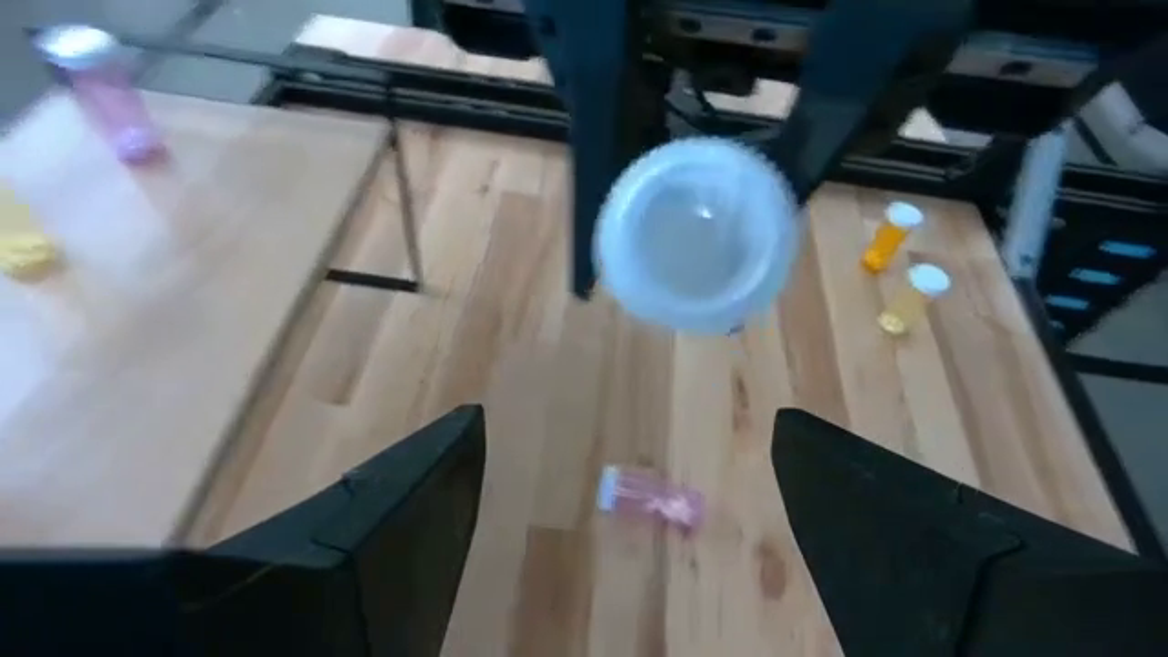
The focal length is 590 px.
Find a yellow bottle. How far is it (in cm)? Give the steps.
Position in the image: (902, 216)
Endpoints: (865, 265), (911, 206)
Apparent size = sqrt((911 - 865)^2 + (265 - 206)^2) = 75 px
Actual size: about 6.3 cm
Depth = focal length * actual size / apparent size = 590 * 6.3 / 75 = 49.6 cm
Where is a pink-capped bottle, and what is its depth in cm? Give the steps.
Position in the image: (83, 53)
Endpoints: (82, 107), (128, 74)
Apparent size = sqrt((128 - 82)^2 + (107 - 74)^2) = 57 px
Actual size: about 2.8 cm
Depth = focal length * actual size / apparent size = 590 * 2.8 / 57 = 29.0 cm
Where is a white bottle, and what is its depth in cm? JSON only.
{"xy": [699, 212], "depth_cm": 9.0}
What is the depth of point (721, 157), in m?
0.09
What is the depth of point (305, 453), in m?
0.38
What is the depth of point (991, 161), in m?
0.58
